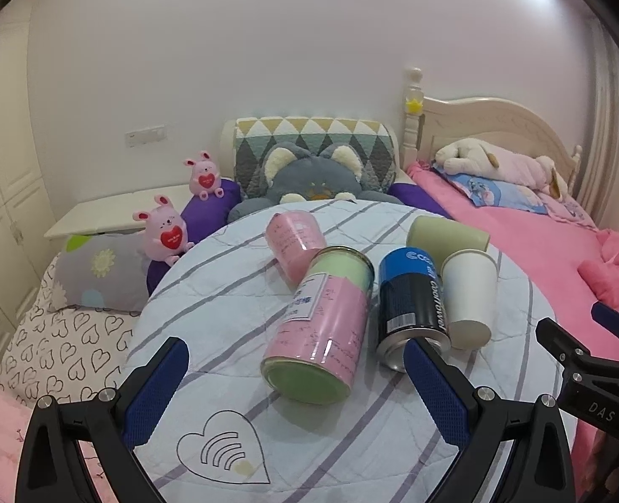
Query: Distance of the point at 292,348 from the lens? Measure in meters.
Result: 0.155 meters
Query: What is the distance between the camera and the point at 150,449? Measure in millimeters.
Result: 125 millimeters
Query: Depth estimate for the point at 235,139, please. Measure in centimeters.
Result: 94.9 centimeters
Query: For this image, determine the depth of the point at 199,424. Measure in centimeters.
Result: 15.2 centimeters
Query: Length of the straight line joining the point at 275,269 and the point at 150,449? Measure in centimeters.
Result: 24.0 centimeters
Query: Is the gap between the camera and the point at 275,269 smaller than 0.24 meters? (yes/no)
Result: no
